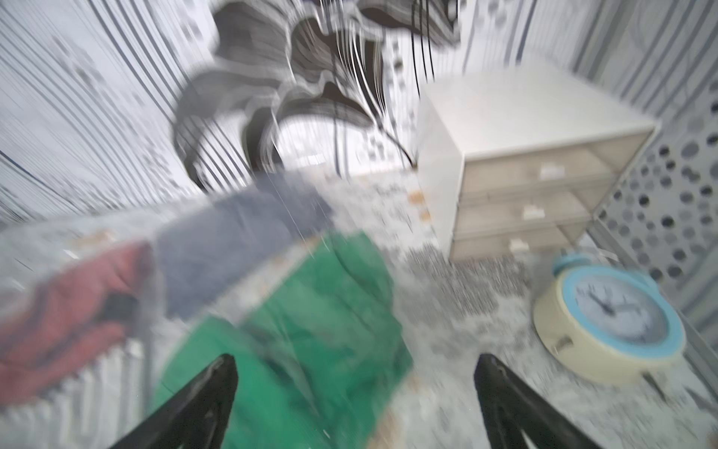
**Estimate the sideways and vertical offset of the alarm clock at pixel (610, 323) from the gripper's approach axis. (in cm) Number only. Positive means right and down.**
(+20.2, +6.8)

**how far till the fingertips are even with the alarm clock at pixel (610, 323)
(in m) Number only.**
0.086

